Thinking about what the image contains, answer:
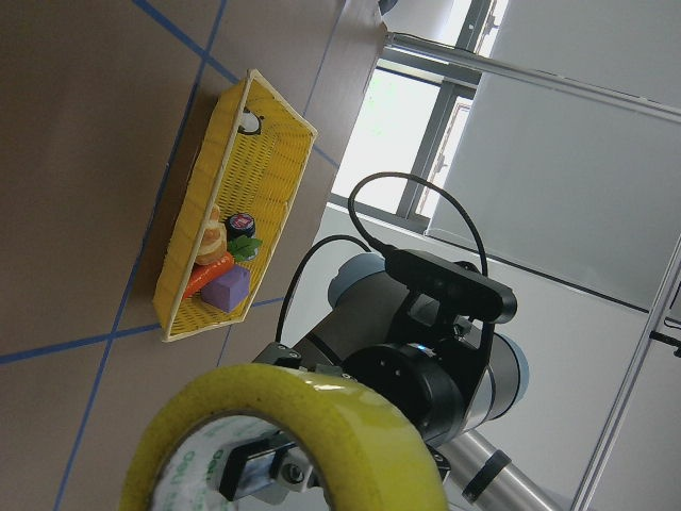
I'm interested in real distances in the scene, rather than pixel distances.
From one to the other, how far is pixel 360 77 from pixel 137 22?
84.9cm

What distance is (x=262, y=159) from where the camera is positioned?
35.30 inches

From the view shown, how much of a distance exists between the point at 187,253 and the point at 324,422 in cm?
56.0

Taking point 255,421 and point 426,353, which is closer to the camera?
point 255,421

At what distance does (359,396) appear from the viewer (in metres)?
0.181

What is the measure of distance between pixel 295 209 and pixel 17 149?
77.1 centimetres

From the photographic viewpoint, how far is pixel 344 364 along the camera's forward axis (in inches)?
12.68

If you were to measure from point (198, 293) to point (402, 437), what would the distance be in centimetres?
72.0

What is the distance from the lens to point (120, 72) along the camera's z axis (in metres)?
0.520

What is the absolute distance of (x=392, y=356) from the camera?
30.5 centimetres

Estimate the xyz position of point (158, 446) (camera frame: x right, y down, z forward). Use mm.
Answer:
(-64, 67, 174)

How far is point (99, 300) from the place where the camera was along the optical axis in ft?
2.040

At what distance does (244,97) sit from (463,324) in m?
0.453

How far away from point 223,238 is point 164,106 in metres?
0.231

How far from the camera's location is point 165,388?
876mm

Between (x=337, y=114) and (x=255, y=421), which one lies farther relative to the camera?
(x=337, y=114)

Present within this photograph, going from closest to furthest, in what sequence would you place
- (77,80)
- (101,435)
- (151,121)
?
(77,80), (151,121), (101,435)

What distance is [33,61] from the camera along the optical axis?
0.422m

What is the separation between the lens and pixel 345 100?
1241mm

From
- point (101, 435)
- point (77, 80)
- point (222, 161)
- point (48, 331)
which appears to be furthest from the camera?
point (101, 435)

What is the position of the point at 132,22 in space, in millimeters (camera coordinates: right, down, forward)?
(-215, -243, 510)

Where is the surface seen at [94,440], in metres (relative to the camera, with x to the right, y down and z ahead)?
(-0.361, 0.268, 0.722)

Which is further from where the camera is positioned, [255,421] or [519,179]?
[519,179]
